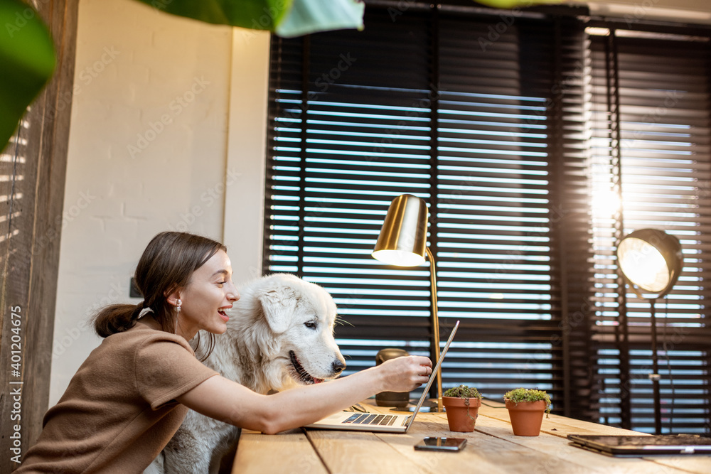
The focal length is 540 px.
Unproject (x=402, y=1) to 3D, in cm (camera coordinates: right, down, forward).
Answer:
(28, -142, 323)

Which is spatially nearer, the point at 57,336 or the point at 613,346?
the point at 57,336

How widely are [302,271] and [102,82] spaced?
4.72 feet

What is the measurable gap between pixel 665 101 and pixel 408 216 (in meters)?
2.42

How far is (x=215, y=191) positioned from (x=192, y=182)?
0.13m

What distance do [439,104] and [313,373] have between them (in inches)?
79.0

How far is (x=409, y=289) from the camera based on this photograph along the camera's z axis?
3.00 meters

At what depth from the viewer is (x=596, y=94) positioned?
10.9 feet

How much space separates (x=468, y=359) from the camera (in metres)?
3.01

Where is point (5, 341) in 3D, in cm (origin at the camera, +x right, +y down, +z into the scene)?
(-125, 37, 192)

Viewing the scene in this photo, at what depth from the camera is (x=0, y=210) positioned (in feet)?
5.95

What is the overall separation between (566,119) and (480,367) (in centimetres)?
160

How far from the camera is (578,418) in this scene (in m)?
3.02

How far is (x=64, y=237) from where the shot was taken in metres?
2.66

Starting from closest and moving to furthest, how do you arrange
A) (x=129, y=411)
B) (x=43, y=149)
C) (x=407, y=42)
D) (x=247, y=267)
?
(x=129, y=411) < (x=43, y=149) < (x=247, y=267) < (x=407, y=42)

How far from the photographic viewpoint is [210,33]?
2914 mm

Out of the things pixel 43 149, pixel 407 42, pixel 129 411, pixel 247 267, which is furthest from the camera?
pixel 407 42

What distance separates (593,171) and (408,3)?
1515mm

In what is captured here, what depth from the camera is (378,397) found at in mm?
2271

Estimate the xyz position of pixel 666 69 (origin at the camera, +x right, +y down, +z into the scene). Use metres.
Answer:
(2.00, -1.08, 3.45)

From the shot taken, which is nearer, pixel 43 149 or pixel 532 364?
pixel 43 149

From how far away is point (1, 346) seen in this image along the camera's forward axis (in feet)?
6.16
